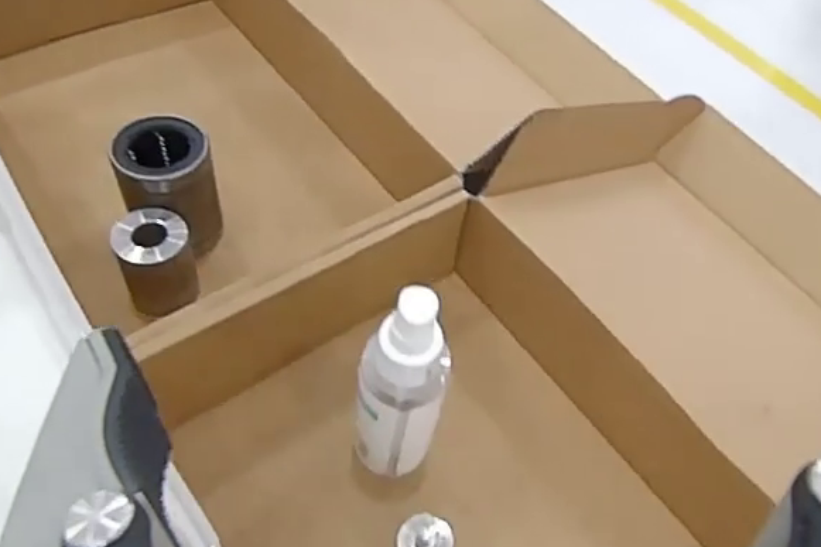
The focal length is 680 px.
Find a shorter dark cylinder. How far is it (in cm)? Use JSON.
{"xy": [156, 259], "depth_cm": 34.8}
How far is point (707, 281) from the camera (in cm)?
43.5
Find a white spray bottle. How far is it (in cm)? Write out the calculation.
Location: (400, 387)
Opposite edges: (357, 370), (446, 392)
Apparent size = √((446 - 357)² + (392 - 370)²) = 92 px
Actual size ≈ 3.9 cm
Distance = focal length · actual size / apparent size = 680 · 3.9 / 92 = 28.8 cm
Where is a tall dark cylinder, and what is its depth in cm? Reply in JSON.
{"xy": [164, 168], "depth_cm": 35.6}
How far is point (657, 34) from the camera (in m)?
1.709
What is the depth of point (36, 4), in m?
0.460
